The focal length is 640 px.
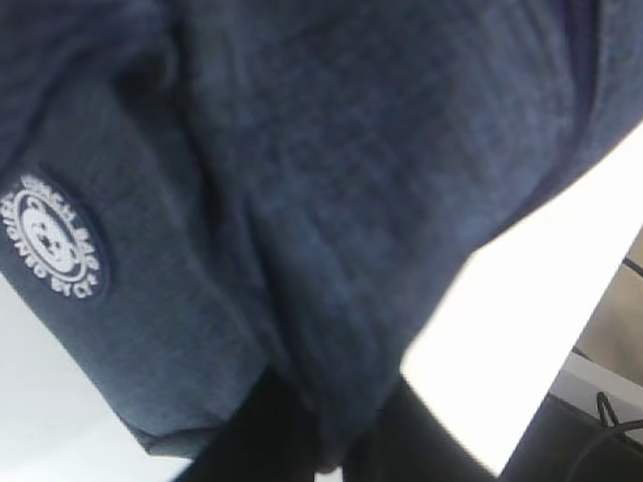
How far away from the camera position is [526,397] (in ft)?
1.00

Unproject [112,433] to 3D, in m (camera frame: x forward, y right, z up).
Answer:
(0.250, -0.079, -0.073)

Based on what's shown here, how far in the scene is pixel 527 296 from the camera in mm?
309

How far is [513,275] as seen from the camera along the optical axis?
0.31m

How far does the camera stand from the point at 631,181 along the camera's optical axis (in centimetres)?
32.9

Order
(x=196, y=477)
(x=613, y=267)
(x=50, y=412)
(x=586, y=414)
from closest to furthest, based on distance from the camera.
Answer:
(x=196, y=477) → (x=50, y=412) → (x=613, y=267) → (x=586, y=414)

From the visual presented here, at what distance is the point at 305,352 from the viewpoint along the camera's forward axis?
0.09m

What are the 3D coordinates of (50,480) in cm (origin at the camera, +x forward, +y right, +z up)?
(24.3, -10.0, -8.8)

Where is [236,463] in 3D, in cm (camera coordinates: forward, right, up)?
(7.6, -1.0, -2.6)

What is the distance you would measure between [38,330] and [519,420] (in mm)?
212

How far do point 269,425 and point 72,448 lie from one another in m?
0.19

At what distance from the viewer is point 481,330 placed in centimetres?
30.0

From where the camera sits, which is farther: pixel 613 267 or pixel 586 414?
pixel 586 414

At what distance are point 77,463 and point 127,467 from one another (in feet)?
0.06

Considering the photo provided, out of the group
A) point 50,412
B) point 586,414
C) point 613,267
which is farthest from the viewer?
point 586,414

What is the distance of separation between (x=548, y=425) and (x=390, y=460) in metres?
0.70

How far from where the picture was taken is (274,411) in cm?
8.8

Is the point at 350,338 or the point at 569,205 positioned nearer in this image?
the point at 350,338

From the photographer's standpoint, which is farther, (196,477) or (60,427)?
(60,427)

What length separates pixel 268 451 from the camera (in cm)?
7.8

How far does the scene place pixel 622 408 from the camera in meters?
0.77

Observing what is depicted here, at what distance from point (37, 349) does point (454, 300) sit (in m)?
0.17

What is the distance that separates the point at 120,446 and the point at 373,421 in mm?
192
